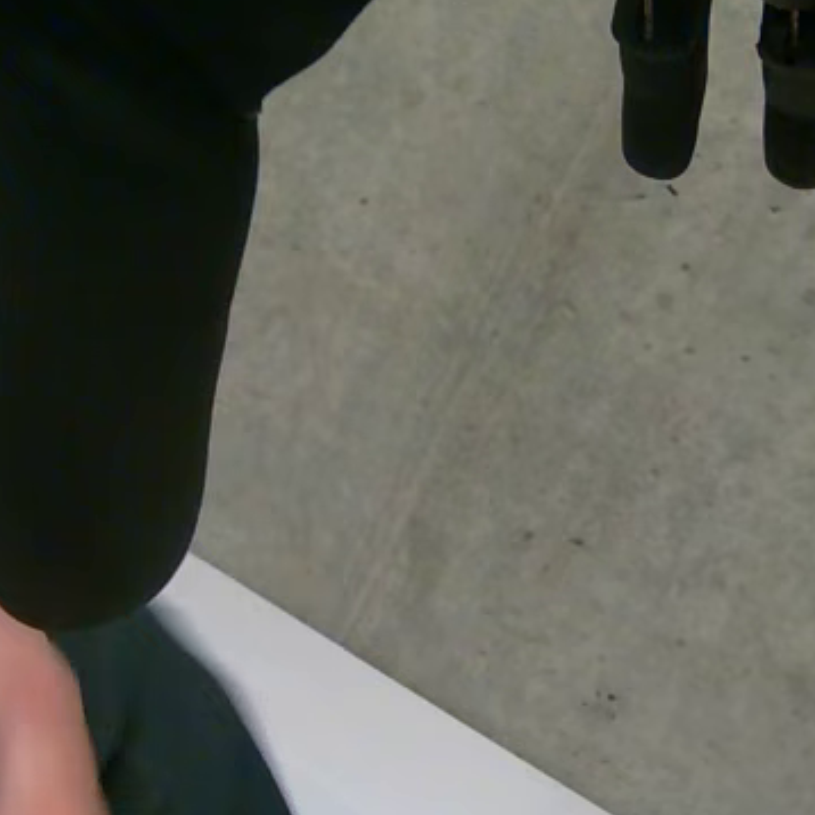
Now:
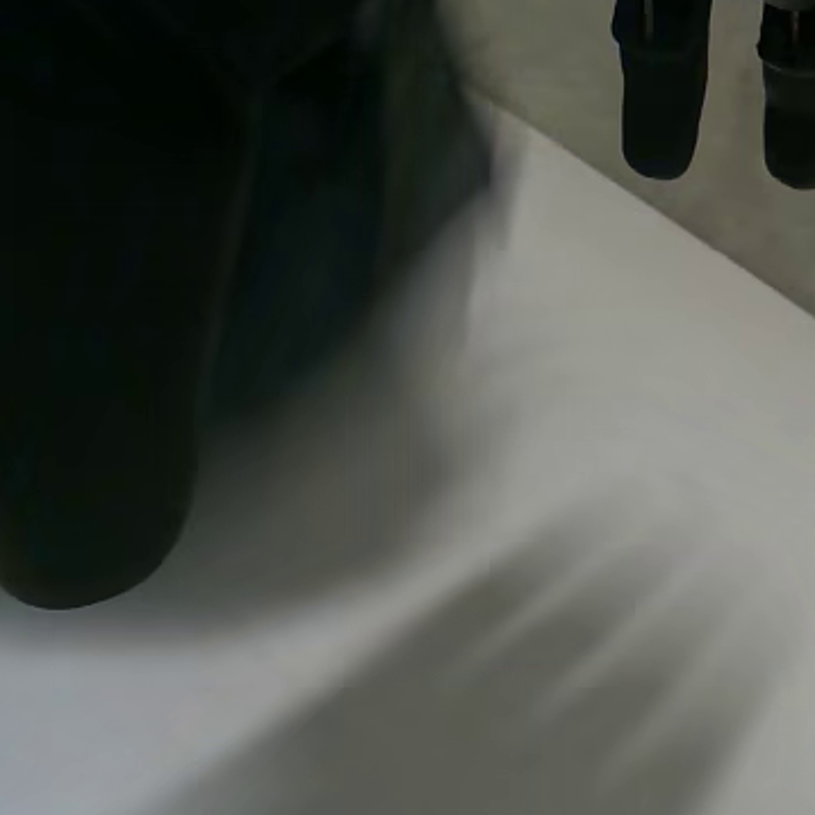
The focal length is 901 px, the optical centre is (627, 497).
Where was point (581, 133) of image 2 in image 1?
[259, 569]
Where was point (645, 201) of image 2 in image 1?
[323, 635]
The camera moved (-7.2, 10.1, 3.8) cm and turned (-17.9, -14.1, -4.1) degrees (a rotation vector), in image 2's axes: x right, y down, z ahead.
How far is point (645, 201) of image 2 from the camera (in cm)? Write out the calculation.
In image 1: (323, 635)
Lens distortion: small
With the camera's turn undone = (323, 635) rotated by (17.9, 14.1, 4.1) degrees = (557, 337)
Parallax in y = 337 - 201 = 136 px
Pixels from centre = 337 - 497 = -160 px
Depth = (focal length * move down - pixels from centre * move ahead) / parallax = (901 * 10.1 - (-160) * 3.8) / 136 = (9100.1 - (-608)) / 136 = 9708.1 / 136 = 71.4 cm
